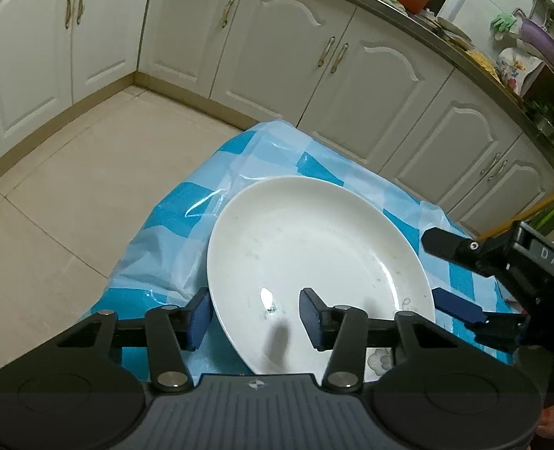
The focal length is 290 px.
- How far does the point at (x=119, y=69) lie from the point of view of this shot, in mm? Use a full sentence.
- Relative to the camera, the point at (x=119, y=69) sits at a depth of 909 millimetres.
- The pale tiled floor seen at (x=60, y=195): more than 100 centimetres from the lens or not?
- No.
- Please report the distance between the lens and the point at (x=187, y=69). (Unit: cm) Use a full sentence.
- The range from the camera to the point at (x=187, y=69) is 101.4 centimetres.
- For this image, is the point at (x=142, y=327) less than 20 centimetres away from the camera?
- Yes.
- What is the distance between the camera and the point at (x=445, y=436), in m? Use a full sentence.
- The point at (x=445, y=436) appears at a camera distance of 0.037 metres.
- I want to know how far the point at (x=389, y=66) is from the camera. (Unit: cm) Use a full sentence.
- The distance from the camera to the point at (x=389, y=66) is 79.1 centimetres.
